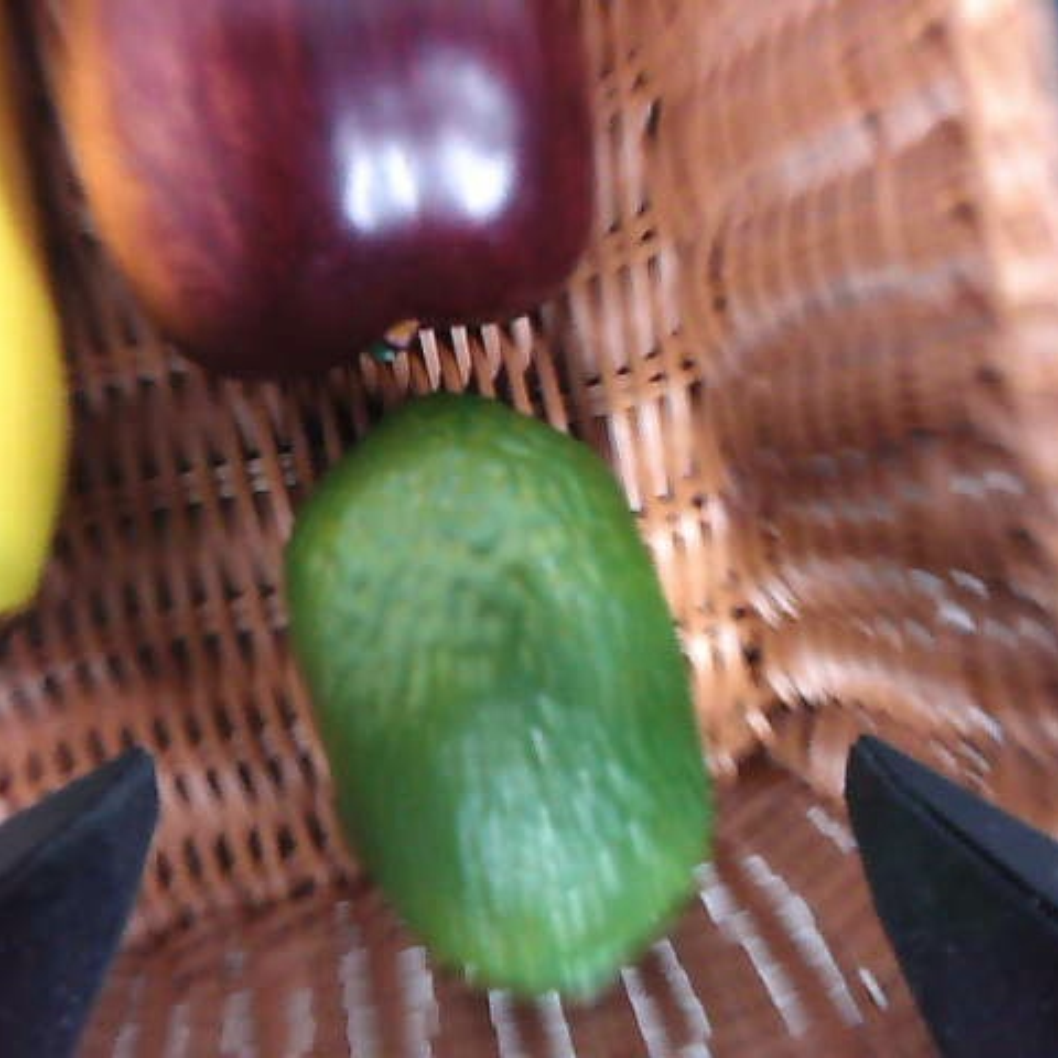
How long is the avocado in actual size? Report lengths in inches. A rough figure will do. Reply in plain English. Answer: Maybe 3 inches.
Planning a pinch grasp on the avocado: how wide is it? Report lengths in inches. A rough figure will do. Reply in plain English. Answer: I'd say 2 inches.
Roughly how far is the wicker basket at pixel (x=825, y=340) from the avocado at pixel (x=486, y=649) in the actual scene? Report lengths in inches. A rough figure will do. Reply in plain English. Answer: roughly 3 inches
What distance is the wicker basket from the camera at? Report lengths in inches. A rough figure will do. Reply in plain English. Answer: It's 6 inches away.
